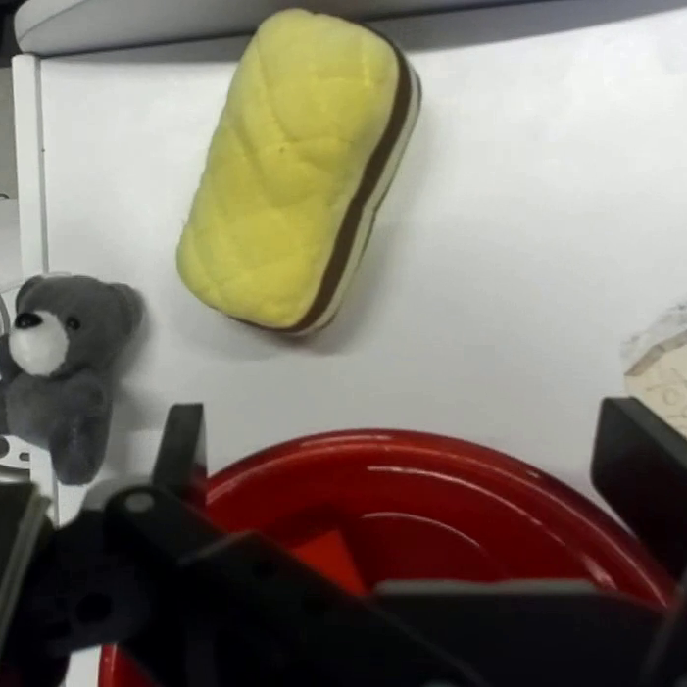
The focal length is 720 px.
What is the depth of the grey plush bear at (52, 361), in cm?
22.9
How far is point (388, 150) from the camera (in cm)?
19.1
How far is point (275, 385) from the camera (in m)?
0.24
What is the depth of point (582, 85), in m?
0.21
